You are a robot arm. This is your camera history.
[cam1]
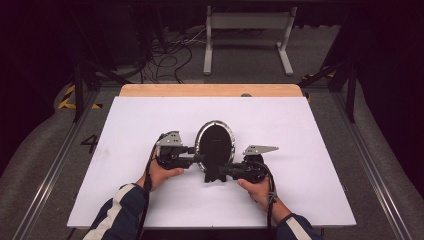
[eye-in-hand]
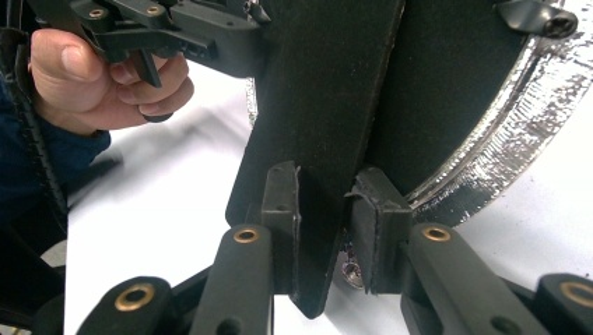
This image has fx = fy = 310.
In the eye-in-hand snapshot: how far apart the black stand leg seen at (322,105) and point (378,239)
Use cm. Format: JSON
{"estimate_cm": 4.6}

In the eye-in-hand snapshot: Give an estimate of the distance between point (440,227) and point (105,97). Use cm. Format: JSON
{"estimate_cm": 21.8}

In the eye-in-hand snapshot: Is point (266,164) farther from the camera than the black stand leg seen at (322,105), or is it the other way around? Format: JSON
{"estimate": "point (266,164)"}

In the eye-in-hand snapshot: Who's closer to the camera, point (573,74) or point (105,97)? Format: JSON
{"estimate": "point (573,74)"}

